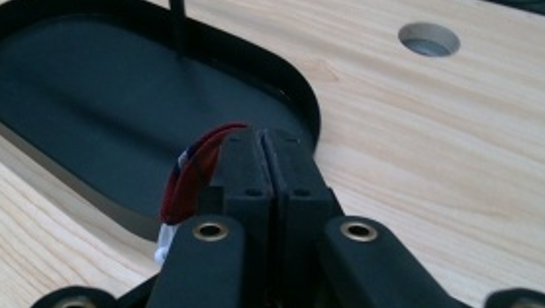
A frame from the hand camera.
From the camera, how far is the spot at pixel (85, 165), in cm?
Around 26.8 cm

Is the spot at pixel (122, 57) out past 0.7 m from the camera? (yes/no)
No

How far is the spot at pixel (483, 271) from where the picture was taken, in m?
Around 0.240 m

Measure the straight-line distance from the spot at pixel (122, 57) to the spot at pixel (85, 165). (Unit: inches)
Around 4.4 in

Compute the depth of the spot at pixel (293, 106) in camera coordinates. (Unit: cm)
Around 30.9 cm

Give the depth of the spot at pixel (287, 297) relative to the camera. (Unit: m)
Around 0.082 m

